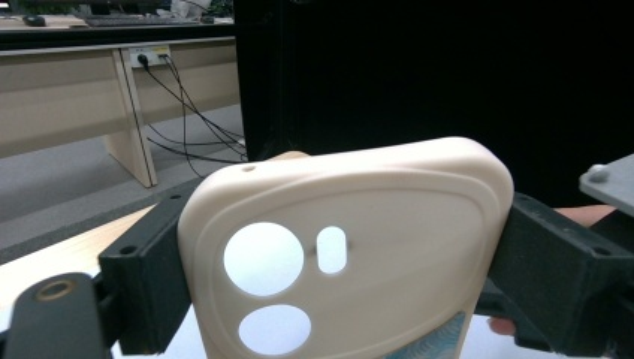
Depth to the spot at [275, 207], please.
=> Around 0.072 metres.
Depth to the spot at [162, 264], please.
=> Around 0.070 metres.
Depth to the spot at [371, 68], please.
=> Around 1.077 metres.
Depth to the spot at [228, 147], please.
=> Around 2.060 metres.
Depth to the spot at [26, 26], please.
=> Around 1.199 metres.
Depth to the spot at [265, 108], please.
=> Around 1.407 metres.
